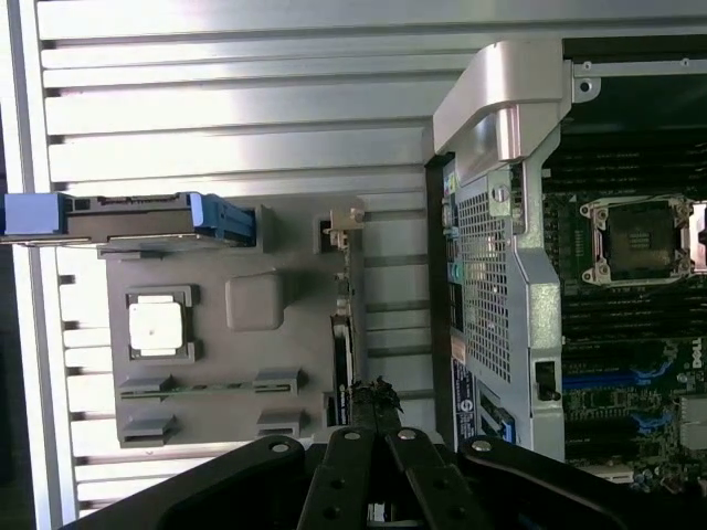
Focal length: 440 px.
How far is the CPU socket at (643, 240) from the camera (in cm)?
36.8
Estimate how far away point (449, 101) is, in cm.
27.6
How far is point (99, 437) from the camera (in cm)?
38.0
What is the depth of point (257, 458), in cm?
9.5
